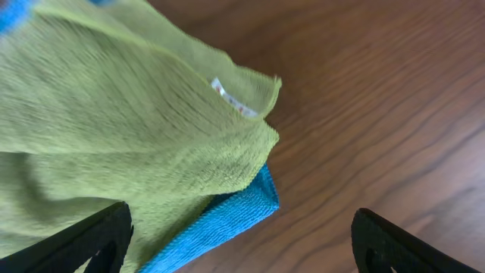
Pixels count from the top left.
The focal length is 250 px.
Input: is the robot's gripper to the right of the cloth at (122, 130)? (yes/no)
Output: Yes.
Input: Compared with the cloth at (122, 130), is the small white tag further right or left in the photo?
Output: Right.
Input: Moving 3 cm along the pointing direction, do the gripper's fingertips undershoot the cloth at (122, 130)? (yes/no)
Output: Yes.
